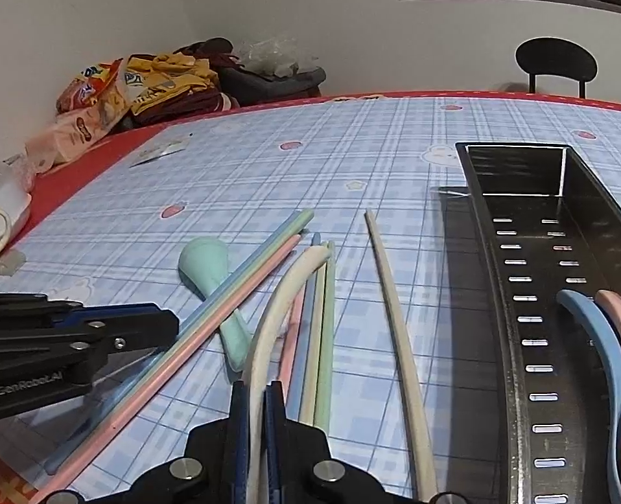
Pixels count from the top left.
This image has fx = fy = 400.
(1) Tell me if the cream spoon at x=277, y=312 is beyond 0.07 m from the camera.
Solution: yes
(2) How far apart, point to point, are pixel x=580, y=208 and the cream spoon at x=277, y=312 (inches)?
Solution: Approximately 9.2 in.
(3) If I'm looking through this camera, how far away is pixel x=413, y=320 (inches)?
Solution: About 7.9 in from the camera.
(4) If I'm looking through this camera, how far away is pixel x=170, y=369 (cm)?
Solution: Roughly 19.0 cm.
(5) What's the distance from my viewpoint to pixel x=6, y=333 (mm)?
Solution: Roughly 116 mm from the viewpoint.
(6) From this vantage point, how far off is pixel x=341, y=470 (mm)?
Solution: Depth: 77 mm.
